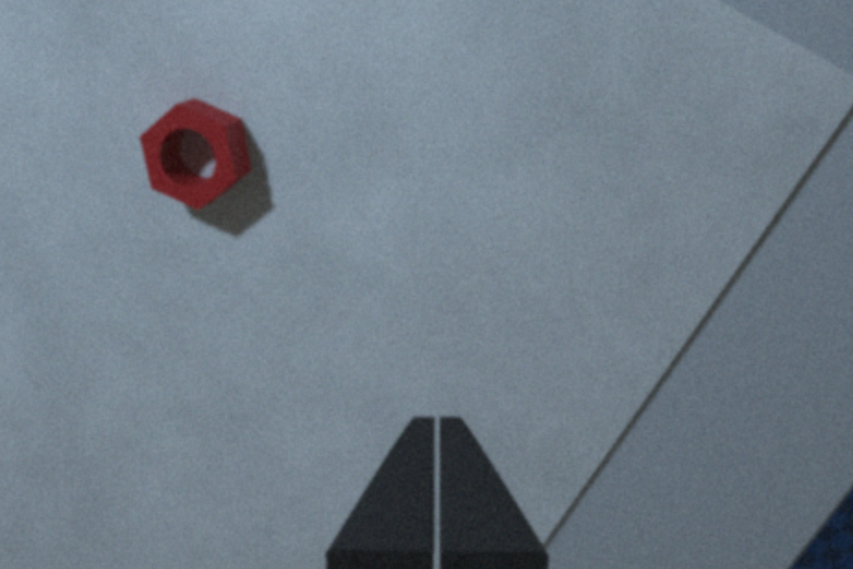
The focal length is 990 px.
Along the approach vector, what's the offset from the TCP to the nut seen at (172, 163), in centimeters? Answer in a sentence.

Along the gripper's pointing direction, the nut seen at (172, 163) lies ahead of the fingertips by 19.4cm.

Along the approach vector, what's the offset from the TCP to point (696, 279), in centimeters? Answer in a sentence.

Along the gripper's pointing direction, point (696, 279) lies ahead of the fingertips by 16.7cm.

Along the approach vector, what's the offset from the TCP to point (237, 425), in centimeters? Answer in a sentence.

Along the gripper's pointing direction, point (237, 425) lies ahead of the fingertips by 18.6cm.

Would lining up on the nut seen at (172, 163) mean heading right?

No

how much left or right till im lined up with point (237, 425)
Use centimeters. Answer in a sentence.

Relative to the jaws, the side-to-side position of point (237, 425) is 7.8cm to the left.

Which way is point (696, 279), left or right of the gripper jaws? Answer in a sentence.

To grasp point (696, 279), the jaws have to slide right.

